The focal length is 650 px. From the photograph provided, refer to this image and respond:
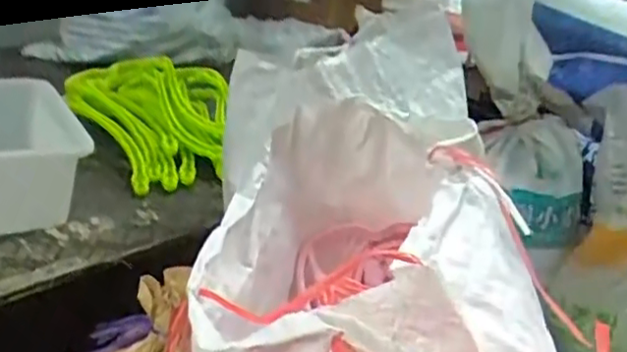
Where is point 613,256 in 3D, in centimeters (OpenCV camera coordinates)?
(50.8, 13.6, 110.5)

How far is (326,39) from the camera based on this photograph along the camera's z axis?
1720 mm

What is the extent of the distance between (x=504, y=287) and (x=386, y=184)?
33.2 centimetres

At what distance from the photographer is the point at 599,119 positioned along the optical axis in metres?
1.430

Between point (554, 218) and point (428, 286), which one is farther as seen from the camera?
point (554, 218)

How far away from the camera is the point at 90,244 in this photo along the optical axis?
2.647 feet

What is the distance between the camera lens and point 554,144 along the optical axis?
55.99 inches

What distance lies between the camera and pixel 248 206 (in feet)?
1.827

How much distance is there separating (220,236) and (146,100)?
2.242ft

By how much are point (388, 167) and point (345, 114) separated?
0.317ft

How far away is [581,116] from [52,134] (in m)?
1.087

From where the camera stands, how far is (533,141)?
4.355 ft

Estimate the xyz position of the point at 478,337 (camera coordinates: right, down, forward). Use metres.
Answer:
(0.103, 0.101, 0.407)

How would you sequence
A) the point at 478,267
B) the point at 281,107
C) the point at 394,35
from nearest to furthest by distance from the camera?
1. the point at 478,267
2. the point at 281,107
3. the point at 394,35

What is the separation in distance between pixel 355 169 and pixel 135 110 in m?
0.492

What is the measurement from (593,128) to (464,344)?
4.121 ft

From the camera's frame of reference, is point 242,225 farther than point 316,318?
Yes

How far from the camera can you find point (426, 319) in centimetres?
35.3

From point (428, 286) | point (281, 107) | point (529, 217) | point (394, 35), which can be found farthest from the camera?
point (529, 217)

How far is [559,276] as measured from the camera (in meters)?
1.157

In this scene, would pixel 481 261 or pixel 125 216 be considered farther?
pixel 125 216

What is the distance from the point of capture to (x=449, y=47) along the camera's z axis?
1.048 metres

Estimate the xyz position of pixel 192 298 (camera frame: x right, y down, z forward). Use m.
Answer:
(-0.078, 0.079, 0.419)
